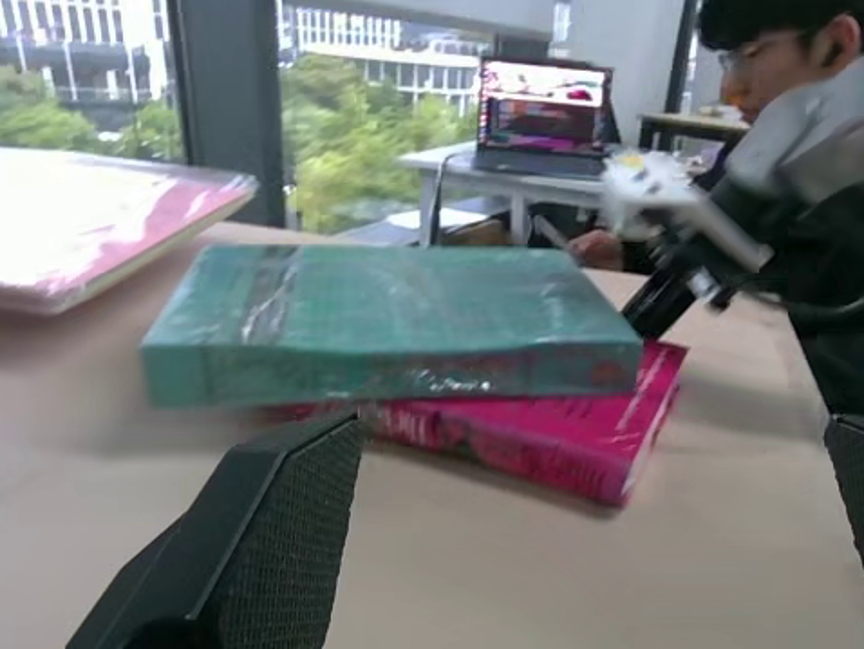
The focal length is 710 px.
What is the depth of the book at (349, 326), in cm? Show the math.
Real size ≈ 23.7 cm
Endpoints: (152, 326), (629, 326)
Apparent size = 629 - 152 = 477 px
Depth = focal length · real size / apparent size = 710 · 23.7 / 477 = 35.3 cm
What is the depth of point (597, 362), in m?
0.364
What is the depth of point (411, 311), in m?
0.382
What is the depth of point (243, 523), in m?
0.067
